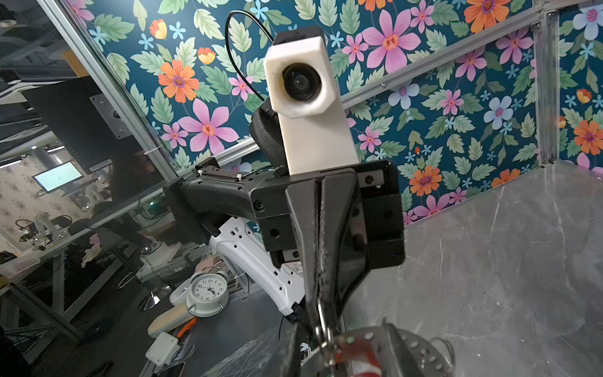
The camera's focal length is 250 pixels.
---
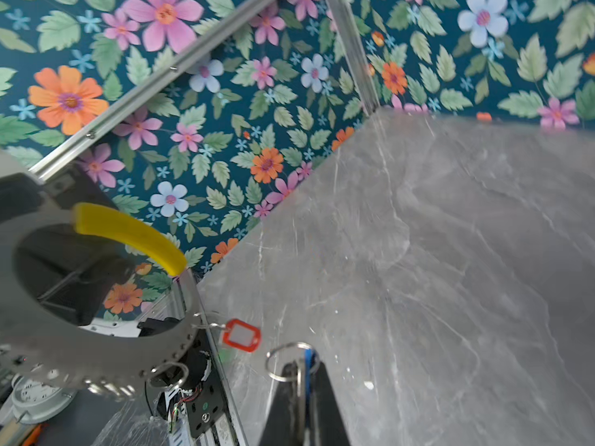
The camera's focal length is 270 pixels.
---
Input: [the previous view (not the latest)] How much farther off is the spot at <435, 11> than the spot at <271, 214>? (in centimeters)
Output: 40.6
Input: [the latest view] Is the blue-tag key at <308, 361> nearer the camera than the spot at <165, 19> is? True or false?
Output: true
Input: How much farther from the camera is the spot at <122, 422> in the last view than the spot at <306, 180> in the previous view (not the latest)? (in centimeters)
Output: 38.3
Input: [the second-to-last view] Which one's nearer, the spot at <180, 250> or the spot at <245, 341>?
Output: spot at <245, 341>
